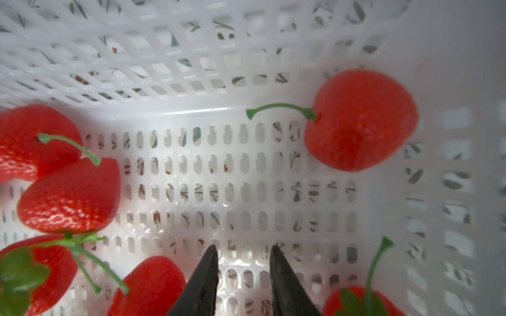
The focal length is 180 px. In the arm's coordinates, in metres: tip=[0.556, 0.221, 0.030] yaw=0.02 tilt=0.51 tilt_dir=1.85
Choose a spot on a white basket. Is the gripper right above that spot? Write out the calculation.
White basket: at (185, 62)
Going straight down, the gripper lands at: (247, 249)
Offset right in the picture ≈ -0.022 m
Offset up in the picture ≈ 0.086 m
Picture right, in the arm's axes = (cos(yaw), sin(yaw)) = (cos(0.02), sin(0.02)) = (1.000, 0.020)
Picture up, in the arm's axes = (-sin(yaw), cos(yaw)) = (-0.020, 1.000)
Move = offset right × picture right + offset up × picture up = -0.022 × (1.000, 0.020) + 0.086 × (-0.020, 1.000) = (-0.024, 0.086) m
Target = tip + move = (0.556, 0.221) + (-0.024, 0.086) = (0.532, 0.307) m
Distance to move = √((-0.024)² + 0.086²) = 0.089 m
Lined up (within 0.02 m)? 0.089 ≥ 0.02, so no
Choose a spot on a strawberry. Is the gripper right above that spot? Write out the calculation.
Strawberry: at (51, 155)
Going straight down, the gripper lands at: (247, 249)
Offset right in the picture ≈ -0.105 m
Offset up in the picture ≈ 0.050 m
Picture right, in the arm's axes = (cos(yaw), sin(yaw)) = (cos(0.02), sin(0.02)) = (1.000, 0.020)
Picture up, in the arm's axes = (-sin(yaw), cos(yaw)) = (-0.020, 1.000)
Move = offset right × picture right + offset up × picture up = -0.105 × (1.000, 0.020) + 0.050 × (-0.020, 1.000) = (-0.106, 0.048) m
Target = tip + move = (0.556, 0.221) + (-0.106, 0.048) = (0.450, 0.269) m
Distance to move = √((-0.106)² + 0.048²) = 0.116 m
Lined up (within 0.02 m)? 0.116 ≥ 0.02, so no
